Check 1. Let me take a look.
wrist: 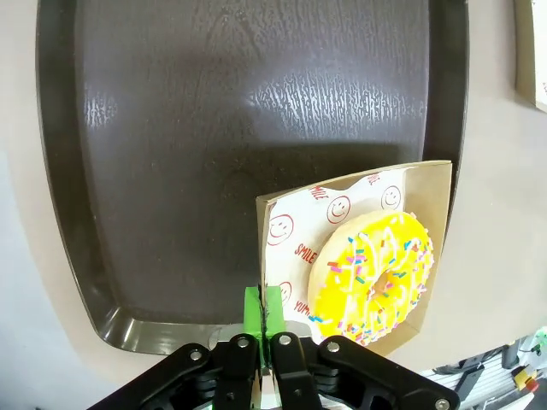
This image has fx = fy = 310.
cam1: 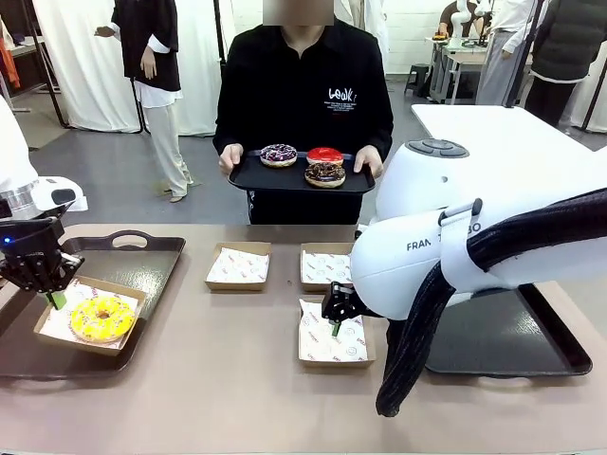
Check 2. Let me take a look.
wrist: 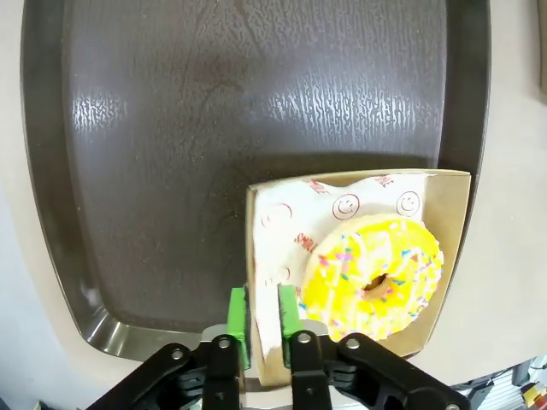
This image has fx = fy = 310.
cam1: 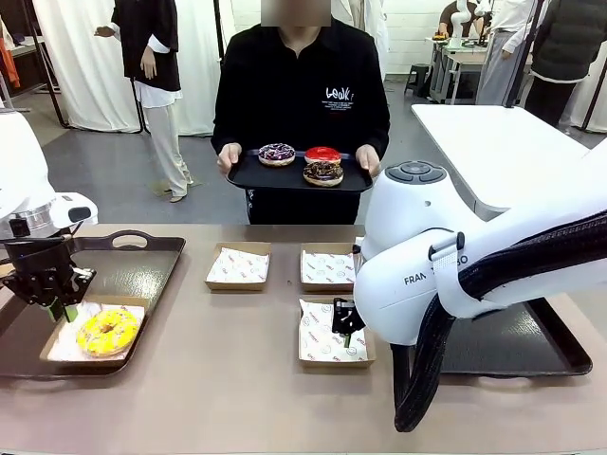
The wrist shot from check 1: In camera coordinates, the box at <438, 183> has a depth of 17.6 centimeters.
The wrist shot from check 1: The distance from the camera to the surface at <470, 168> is 22.1 centimeters.
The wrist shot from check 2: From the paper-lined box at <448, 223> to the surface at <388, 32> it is 12.3 centimeters.
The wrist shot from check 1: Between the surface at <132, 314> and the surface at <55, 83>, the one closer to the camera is the surface at <55, 83>.
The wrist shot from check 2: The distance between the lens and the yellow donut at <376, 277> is 18.0 centimeters.
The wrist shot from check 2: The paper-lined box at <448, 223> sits 17.4 centimeters from the camera.
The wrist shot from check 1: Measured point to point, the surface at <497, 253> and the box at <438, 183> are 16.5 centimeters apart.
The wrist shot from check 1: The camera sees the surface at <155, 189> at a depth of 20.6 centimeters.
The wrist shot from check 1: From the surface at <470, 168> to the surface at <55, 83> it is 32.0 centimeters.
